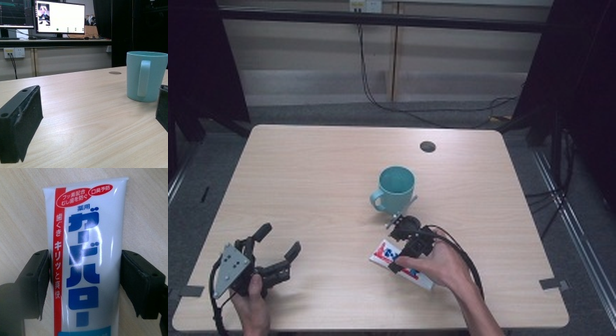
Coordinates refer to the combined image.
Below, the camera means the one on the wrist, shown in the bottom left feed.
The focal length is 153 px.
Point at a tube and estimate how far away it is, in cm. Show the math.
Location: (87, 265)
Edges: (51, 261), (120, 256)
Size in the image = √((120 - 51)² + (261 - 256)²) = 69 px
Physical size ≈ 3.8 cm
Distance from the camera = focal length · physical size / size in the image = 153 · 3.8 / 69 = 8.4 cm
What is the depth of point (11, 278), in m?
0.130
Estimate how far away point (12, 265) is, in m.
0.129
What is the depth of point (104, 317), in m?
0.089
